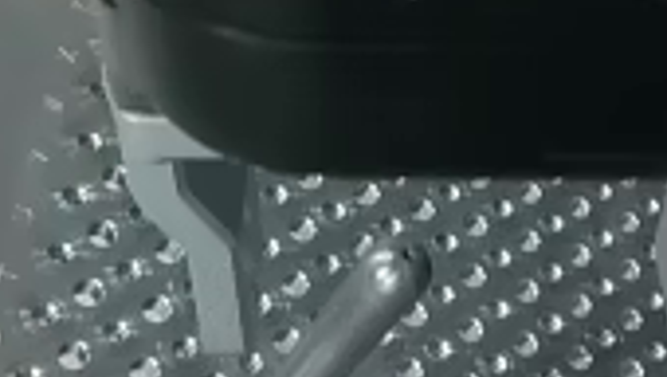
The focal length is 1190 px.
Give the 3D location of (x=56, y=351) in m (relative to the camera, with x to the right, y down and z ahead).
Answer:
(-0.077, 0.045, 0.333)

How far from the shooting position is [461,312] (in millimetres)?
385

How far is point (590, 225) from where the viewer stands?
422 millimetres

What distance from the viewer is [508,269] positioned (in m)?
0.400

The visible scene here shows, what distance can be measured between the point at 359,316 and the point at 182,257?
0.167 metres

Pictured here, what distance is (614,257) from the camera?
41.9 centimetres

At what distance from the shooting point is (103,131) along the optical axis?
37.4 cm

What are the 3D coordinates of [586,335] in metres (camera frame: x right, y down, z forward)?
(0.086, 0.050, 0.398)

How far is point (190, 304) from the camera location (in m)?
0.352

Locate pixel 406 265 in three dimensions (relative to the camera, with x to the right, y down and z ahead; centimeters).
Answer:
(1.2, 1.3, 19.5)

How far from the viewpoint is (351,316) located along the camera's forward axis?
0.668ft

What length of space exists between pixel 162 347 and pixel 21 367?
0.039 m

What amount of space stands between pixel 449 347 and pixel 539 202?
72mm

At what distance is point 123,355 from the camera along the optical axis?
33.8 cm

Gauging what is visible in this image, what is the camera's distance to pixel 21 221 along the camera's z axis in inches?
13.78
